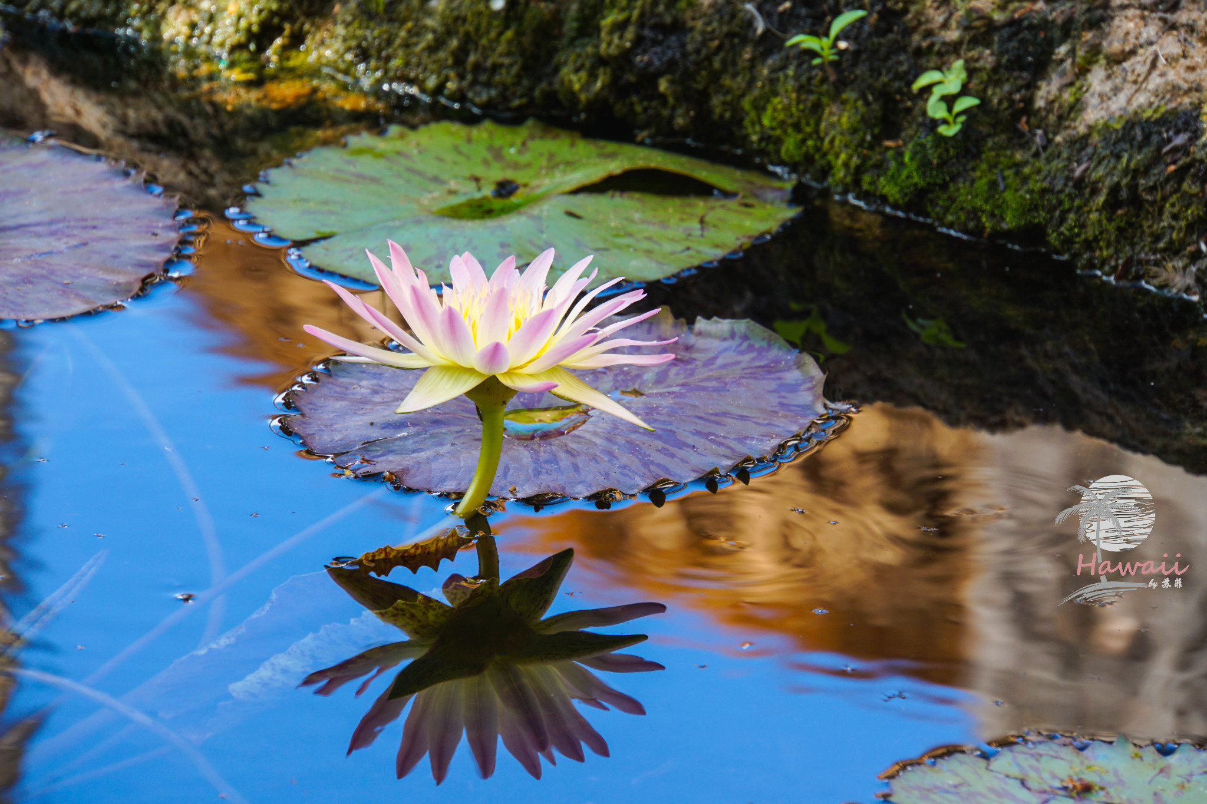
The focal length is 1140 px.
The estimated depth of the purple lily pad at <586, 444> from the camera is 0.41 meters.
